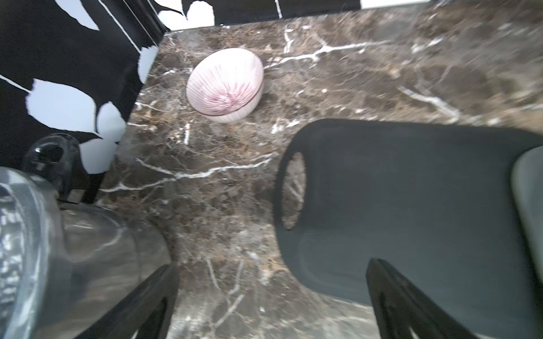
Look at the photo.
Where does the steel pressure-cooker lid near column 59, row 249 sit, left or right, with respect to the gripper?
left
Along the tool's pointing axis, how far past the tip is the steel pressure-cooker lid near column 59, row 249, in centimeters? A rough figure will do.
roughly 3 centimeters
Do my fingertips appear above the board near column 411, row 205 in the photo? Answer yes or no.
no
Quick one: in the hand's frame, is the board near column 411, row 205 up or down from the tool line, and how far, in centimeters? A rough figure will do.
down: 5 centimeters
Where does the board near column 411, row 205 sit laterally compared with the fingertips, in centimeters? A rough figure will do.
right: 17 centimeters
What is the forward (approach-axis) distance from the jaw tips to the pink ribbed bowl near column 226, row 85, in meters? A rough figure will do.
roughly 0.27 meters
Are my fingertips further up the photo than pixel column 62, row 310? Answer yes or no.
yes
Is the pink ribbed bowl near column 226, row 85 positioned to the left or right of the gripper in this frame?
left
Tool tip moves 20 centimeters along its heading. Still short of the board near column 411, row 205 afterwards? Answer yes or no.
no
